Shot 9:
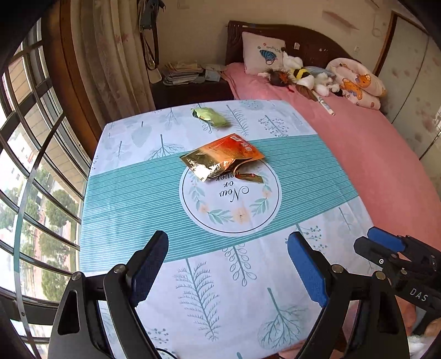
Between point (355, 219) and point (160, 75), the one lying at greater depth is point (160, 75).
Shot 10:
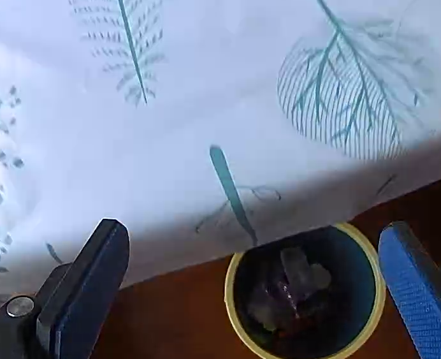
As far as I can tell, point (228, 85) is 19.1 centimetres from the camera.
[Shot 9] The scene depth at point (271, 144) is 41.7 centimetres.
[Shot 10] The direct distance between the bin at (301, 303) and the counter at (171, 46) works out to 66.3 centimetres.
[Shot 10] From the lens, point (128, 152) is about 18.4 centimetres away.
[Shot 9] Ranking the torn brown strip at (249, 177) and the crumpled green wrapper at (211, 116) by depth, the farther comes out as the crumpled green wrapper.
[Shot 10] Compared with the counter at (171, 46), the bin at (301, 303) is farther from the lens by 54.9 centimetres.
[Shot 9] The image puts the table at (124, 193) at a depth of 30.9 centimetres.
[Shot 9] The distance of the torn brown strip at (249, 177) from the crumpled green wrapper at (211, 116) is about 19.9 centimetres.
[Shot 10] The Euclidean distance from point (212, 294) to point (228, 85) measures 68.4 centimetres.
